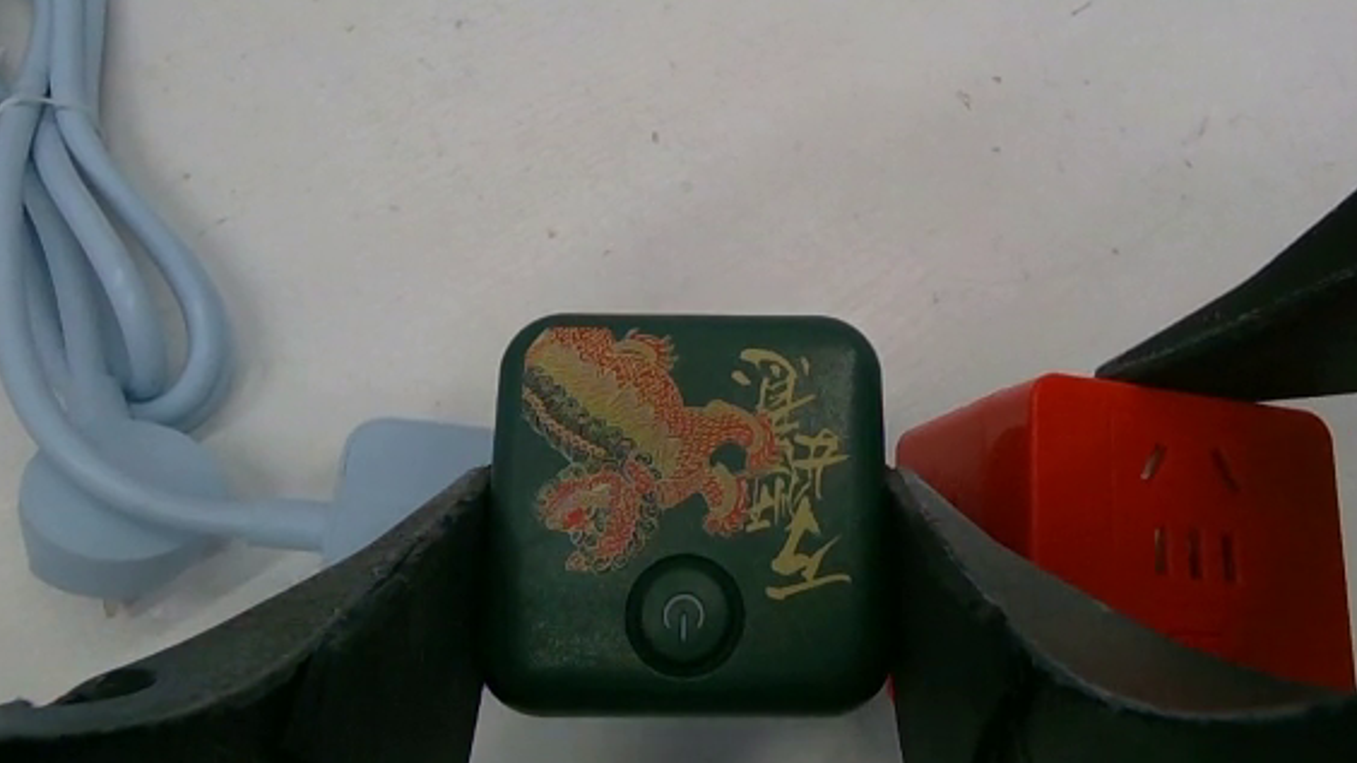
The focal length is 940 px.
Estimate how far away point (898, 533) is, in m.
0.129
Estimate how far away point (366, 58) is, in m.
0.278
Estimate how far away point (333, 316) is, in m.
0.247
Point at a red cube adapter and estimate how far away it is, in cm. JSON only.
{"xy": [1189, 511], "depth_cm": 15.0}
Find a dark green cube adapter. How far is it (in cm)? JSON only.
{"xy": [686, 547], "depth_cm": 12.6}
